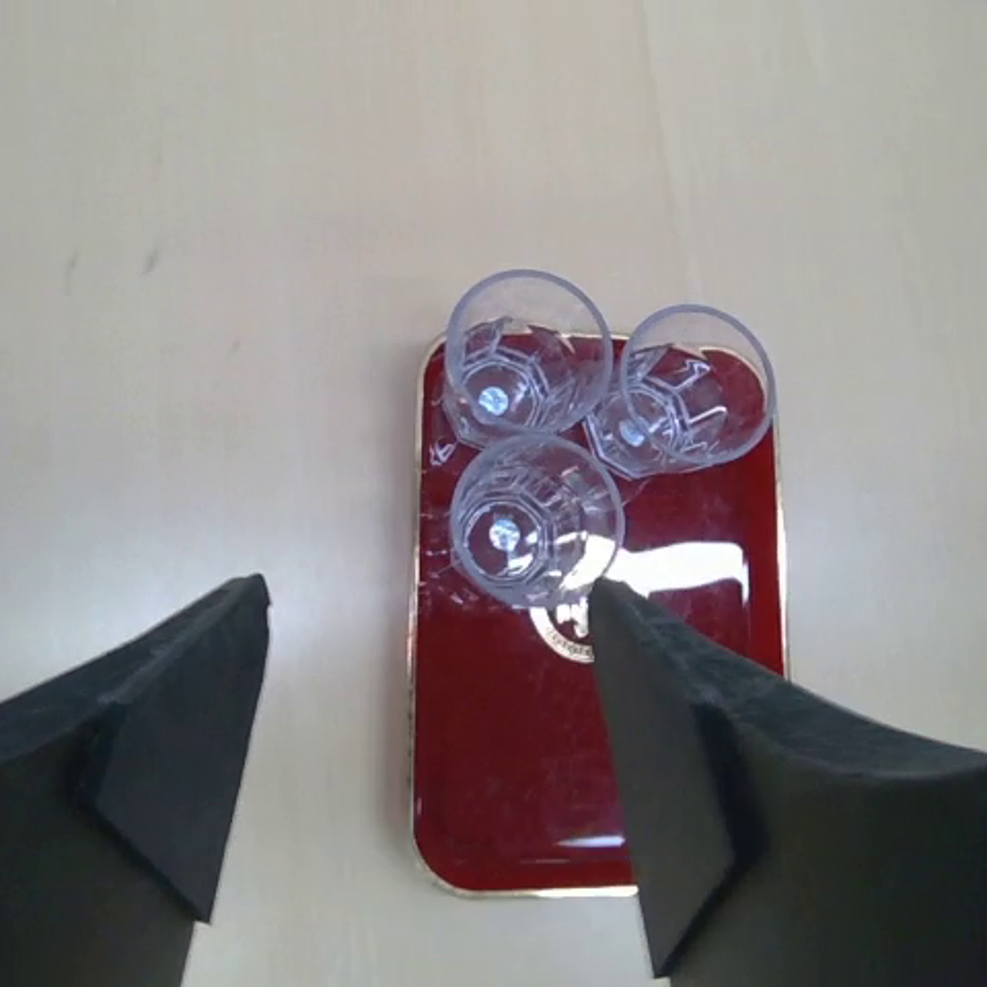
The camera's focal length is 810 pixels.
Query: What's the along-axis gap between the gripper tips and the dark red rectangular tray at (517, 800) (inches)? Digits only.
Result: 1.4
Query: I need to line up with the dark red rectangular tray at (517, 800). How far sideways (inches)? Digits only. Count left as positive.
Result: -1.2
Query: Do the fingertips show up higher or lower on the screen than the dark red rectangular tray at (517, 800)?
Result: higher
